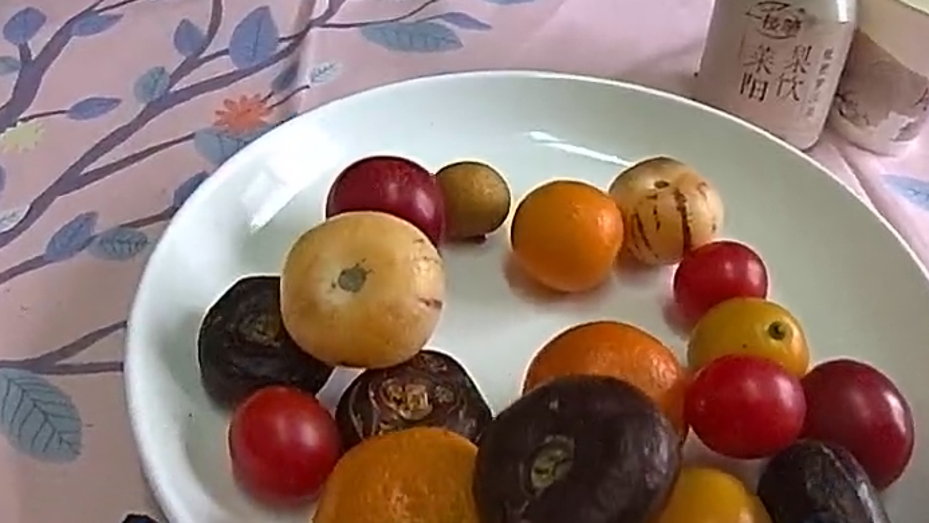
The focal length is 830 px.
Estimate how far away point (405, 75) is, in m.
0.370
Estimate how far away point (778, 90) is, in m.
0.332
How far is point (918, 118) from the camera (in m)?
0.348
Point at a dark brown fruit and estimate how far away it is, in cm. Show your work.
Position in the image: (575, 467)
Opposite edges: (491, 424), (656, 516)
Span in the image = sqrt((656 - 491)**2 + (516 - 424)**2) = 189 px
True span ~ 3.8 cm
Depth = focal length * true span / span in the image = 830 * 3.8 / 189 = 16.7 cm
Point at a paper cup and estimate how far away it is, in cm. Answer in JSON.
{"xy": [918, 19], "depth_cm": 30.5}
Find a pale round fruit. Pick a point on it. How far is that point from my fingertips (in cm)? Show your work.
Where the fingertips would meet: pixel (478, 521), depth ~ 13.1 cm
Pale round fruit: pixel (367, 274), depth ~ 20.5 cm
Forward = object depth - fingertip depth = 20.5 - 13.1 = 7.4 cm
Right of the fingertips ~ -2.8 cm
Down from the fingertips ~ -4.3 cm
Distance = sqrt(forward**2 + right**2 + down**2) = sqrt(7.4**2 + (-2.8)**2 + (-4.3)**2) = 9.0 cm
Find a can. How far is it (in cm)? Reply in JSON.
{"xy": [784, 2], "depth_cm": 30.7}
